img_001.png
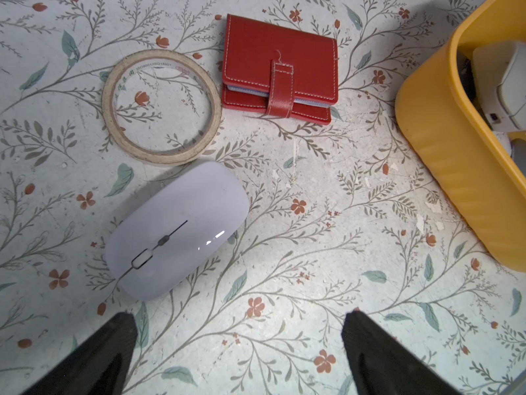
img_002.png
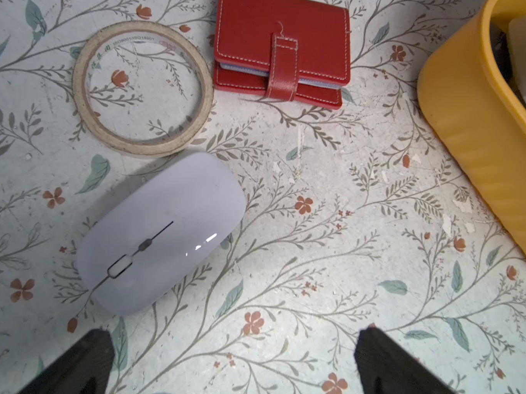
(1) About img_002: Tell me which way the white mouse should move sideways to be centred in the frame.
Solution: right
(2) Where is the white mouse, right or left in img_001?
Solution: left
